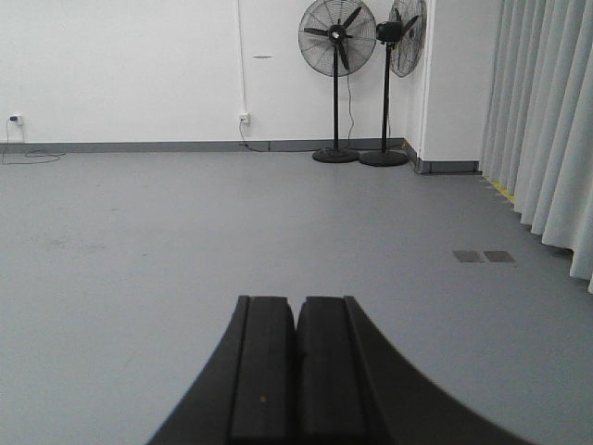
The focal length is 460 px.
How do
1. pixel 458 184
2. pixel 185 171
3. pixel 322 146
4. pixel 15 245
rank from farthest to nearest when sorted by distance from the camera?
pixel 322 146
pixel 185 171
pixel 458 184
pixel 15 245

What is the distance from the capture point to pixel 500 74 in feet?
9.257

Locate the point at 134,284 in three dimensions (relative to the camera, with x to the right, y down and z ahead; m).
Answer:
(-0.676, 0.334, 1.969)

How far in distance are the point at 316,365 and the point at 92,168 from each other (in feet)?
13.084

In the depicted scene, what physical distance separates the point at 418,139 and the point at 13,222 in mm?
2658

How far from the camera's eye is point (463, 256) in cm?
210.8

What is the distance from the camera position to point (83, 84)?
3.996 meters

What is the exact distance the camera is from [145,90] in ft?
13.005

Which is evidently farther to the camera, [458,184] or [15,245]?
[458,184]

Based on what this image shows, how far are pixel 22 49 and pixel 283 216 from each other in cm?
293.3

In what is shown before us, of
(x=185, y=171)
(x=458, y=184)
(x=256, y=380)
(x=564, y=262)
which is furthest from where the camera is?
(x=185, y=171)

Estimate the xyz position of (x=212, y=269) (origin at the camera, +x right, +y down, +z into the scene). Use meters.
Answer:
(-0.365, 0.285, 2.066)

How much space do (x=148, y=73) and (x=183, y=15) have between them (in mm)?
570

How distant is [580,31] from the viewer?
181.6 centimetres

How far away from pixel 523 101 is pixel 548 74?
334mm

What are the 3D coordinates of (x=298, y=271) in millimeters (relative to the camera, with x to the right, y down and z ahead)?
(21, 288, 2021)

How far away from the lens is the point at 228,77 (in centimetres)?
385.3

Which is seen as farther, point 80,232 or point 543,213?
point 80,232

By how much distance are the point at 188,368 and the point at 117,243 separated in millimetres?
1114

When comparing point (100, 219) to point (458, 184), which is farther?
point (458, 184)

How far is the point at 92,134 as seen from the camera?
416.0 cm

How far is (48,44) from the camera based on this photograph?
3.894 m

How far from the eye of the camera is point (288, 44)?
3.718 m
